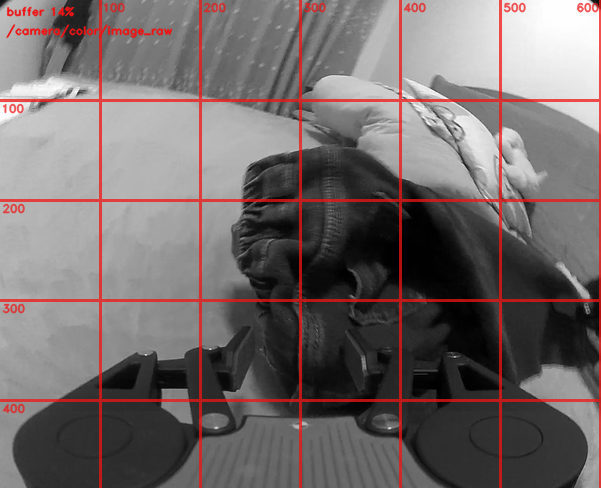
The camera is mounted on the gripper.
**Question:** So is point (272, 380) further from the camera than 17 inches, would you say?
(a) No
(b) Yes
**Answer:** (a) No

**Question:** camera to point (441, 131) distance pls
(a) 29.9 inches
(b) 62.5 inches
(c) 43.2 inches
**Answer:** (a) 29.9 inches

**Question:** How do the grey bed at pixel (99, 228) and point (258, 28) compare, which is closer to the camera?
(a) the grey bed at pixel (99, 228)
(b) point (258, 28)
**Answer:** (a) the grey bed at pixel (99, 228)

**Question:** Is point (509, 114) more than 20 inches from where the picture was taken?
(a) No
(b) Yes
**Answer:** (b) Yes

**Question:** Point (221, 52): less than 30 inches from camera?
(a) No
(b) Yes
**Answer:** (a) No

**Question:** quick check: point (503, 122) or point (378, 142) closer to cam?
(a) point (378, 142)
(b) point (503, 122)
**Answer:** (a) point (378, 142)

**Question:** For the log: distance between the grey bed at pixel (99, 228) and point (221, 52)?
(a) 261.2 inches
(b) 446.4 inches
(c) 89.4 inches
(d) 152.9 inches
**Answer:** (c) 89.4 inches

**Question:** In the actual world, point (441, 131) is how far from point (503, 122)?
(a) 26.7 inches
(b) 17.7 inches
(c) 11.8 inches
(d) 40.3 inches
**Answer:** (a) 26.7 inches

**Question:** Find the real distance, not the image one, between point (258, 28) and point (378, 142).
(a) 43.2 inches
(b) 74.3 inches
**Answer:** (b) 74.3 inches

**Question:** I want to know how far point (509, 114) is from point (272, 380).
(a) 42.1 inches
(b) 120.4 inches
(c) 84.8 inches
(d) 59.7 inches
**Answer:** (d) 59.7 inches

